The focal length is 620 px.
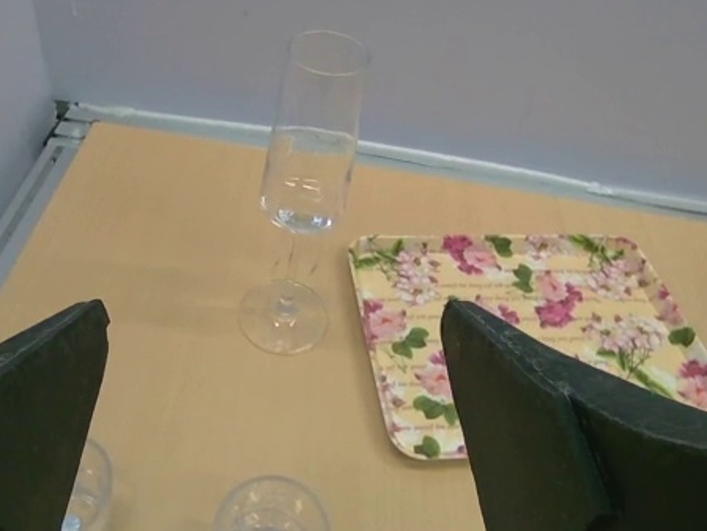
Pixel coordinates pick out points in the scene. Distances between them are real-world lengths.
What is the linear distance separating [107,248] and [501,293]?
1.160 ft

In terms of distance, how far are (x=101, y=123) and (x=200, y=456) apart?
0.393 metres

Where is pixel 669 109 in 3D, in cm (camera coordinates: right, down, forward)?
(32.2, -16.0, 65.1)

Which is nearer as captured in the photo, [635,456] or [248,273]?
[635,456]

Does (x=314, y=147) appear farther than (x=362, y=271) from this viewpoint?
No

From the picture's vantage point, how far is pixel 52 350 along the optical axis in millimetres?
113

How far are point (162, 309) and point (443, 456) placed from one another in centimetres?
24.5

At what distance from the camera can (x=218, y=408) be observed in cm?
44.7

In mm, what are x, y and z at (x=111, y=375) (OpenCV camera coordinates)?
(-181, 82, 448)

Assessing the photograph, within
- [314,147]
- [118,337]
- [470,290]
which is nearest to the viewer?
[314,147]

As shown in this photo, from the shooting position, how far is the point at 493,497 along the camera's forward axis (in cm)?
12.0

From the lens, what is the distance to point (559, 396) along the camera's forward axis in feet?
0.296

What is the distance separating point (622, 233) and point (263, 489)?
46.0 centimetres

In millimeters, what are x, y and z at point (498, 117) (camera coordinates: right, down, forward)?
(153, -158, 667)

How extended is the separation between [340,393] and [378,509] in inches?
3.52

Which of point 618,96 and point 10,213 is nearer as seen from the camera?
point 10,213

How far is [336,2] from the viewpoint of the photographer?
0.582 meters

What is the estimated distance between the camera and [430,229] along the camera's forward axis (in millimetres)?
614

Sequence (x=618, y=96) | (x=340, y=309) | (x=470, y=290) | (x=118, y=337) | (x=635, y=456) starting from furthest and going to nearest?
(x=618, y=96), (x=470, y=290), (x=340, y=309), (x=118, y=337), (x=635, y=456)

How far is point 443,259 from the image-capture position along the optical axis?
585 millimetres

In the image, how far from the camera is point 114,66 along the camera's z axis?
638mm

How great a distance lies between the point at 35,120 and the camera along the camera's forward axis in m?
0.627

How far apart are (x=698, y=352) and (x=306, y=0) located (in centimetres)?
47.5
